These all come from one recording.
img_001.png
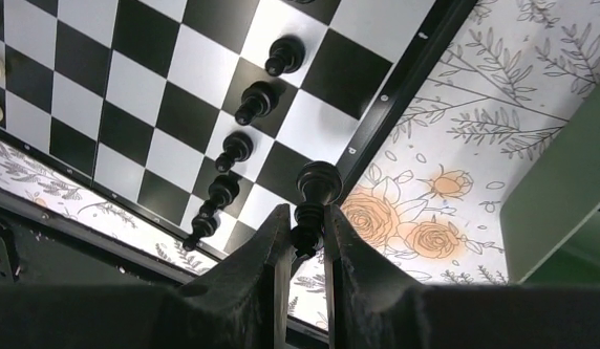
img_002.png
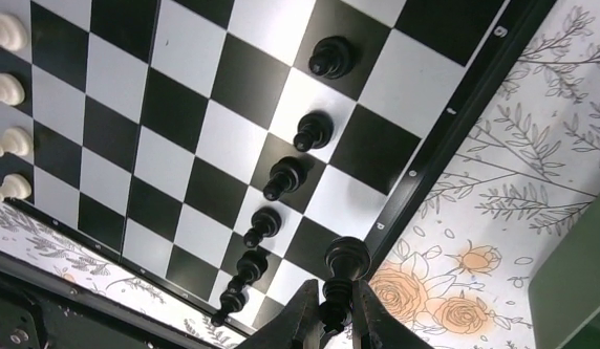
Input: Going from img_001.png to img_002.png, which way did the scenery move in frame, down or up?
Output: down
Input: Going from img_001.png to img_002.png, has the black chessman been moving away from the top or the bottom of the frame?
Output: the top
